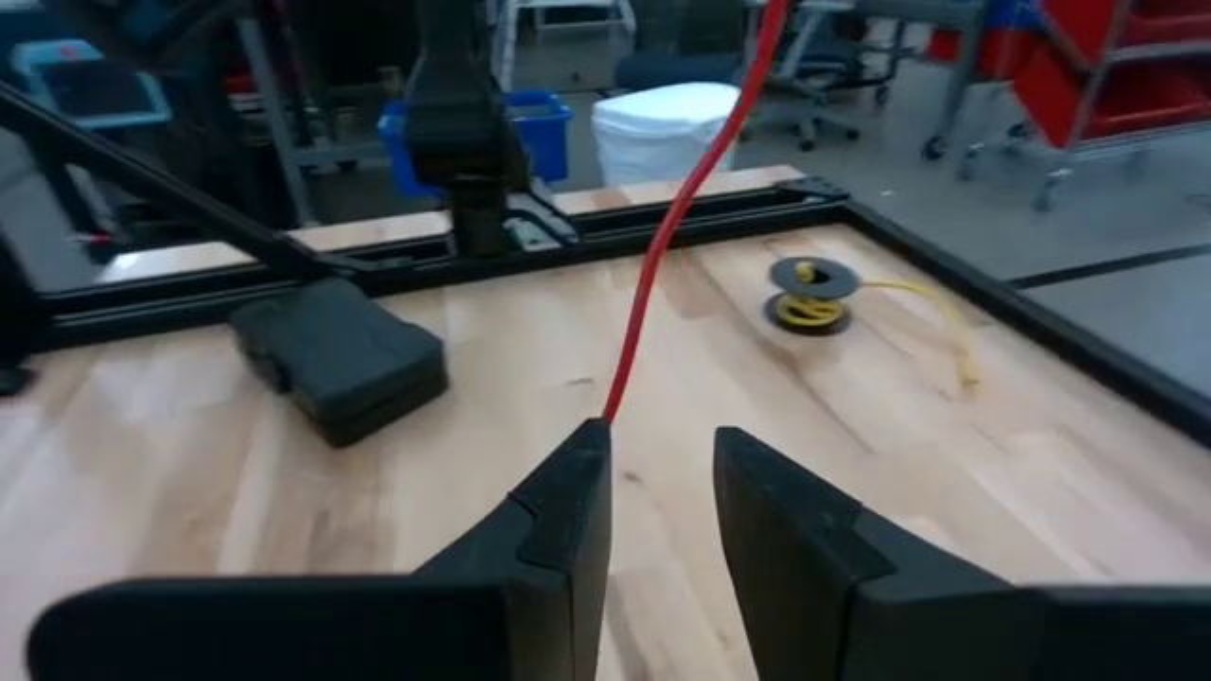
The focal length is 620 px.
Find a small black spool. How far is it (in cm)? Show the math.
Location: (835, 282)
Edge pixels: (804, 333), (819, 259)
Apparent span = sqrt((819 - 804)^2 + (333 - 259)^2) = 76 px
Physical span ≈ 6.1 cm
Depth = focal length * physical span / apparent span = 620 * 6.1 / 76 = 49.8 cm
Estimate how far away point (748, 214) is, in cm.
61.6
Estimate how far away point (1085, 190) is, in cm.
270.7
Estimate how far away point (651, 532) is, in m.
0.315
